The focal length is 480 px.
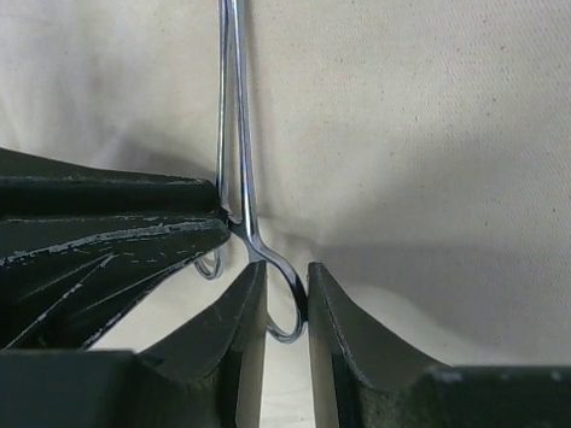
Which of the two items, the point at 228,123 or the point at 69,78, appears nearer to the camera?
the point at 228,123

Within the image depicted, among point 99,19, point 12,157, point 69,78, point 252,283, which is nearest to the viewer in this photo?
point 252,283

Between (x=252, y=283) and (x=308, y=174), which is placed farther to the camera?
(x=308, y=174)

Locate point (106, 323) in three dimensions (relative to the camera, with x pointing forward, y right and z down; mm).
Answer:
(161, -61, 37)

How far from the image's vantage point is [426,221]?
5.09 inches

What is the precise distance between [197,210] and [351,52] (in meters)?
0.08

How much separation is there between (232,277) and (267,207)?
0.04 meters

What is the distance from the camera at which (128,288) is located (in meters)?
0.16

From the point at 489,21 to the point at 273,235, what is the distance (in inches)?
3.73

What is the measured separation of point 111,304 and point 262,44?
0.318ft

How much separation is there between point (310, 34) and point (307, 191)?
0.153ft

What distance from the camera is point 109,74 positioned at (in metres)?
0.18

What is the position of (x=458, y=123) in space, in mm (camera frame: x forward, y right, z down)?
(113, 41, -22)

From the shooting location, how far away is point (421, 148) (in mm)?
121

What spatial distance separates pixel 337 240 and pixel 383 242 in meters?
0.02

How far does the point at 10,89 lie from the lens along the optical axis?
0.23m

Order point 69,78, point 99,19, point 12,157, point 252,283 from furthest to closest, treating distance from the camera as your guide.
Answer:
1. point 69,78
2. point 99,19
3. point 12,157
4. point 252,283

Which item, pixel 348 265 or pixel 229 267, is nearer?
pixel 348 265

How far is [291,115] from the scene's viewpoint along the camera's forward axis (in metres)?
0.14

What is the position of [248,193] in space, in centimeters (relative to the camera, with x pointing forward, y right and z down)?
(15.7, -1.2, -0.7)

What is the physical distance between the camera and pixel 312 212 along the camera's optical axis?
152mm

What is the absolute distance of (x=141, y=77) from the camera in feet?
0.56

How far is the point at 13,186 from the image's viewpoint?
0.449 ft
